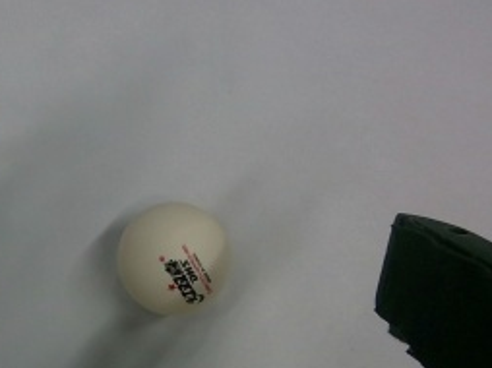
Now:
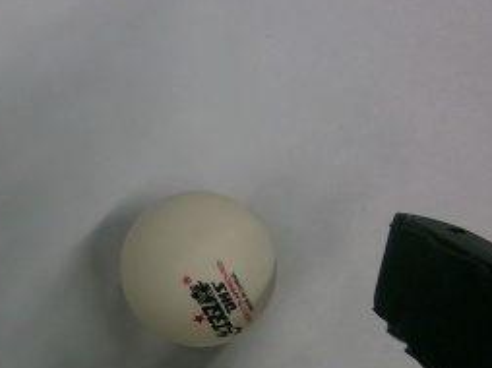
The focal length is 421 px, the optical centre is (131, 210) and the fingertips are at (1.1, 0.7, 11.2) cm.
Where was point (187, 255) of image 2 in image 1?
[161, 242]
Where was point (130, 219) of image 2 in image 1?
[124, 225]
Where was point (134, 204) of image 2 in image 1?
[128, 216]
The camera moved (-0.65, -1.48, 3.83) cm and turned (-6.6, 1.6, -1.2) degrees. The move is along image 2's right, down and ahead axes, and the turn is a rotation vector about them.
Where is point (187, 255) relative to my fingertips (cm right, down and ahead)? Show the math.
In image 1: (161, 242)
Lens distortion: small
With the camera's turn undone = (161, 242) rotated by (6.6, -1.6, 1.2) degrees = (149, 194)
Disparity in y = 194 - 255 = -61 px
Pixels from centre = 194 - 210 = -16 px
Depth = (focal length * move down - pixels from centre * move ahead) / disparity = (421 * (-1.48) - (-16) * 3.83) / (-61) = (-623.08 - (-61.28)) / (-61) = -561.8 / (-61) = 9.2 cm
Right of the camera = (x - centre x) * depth / focal length = (187 - 131) * 9.2 / 421 = 1.2 cm
Down from the camera = (y - centre y) * depth / focal length = (255 - 210) * 9.2 / 421 = 1.0 cm
From the fingertips = (right, down, depth) - fingertips = (1.2, 1.0, 9.2) - (1.1, 0.7, 11.2) = (0.1, 0.3, -2.0) cm
Would closing now pinch that exact spot? yes
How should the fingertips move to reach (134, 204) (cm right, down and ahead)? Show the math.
In image 1: (128, 216)
Lens distortion: small
With the camera's turn undone = (128, 216) rotated by (6.6, -1.6, 1.2) degrees = (117, 167)
Disparity in y = 167 - 204 = -37 px
Pixels from centre = 167 - 210 = -43 px
Depth = (focal length * move down - pixels from centre * move ahead) / disparity = (421 * (-1.48) - (-43) * 3.83) / (-37) = (-623.08 - (-164.69)) / (-37) = -458.39 / (-37) = 12.4 cm
Right of the camera = (x - centre x) * depth / focal length = (134 - 131) * 12.4 / 421 = 0.1 cm
Down from the camera = (y - centre y) * depth / focal length = (204 - 210) * 12.4 / 421 = -0.2 cm
From the fingertips = (right, down, depth) - fingertips = (0.1, -0.2, 12.4) - (1.1, 0.7, 11.2) = (-1.0, -0.9, 1.2) cm
Would closing now pinch that exact spot? maybe
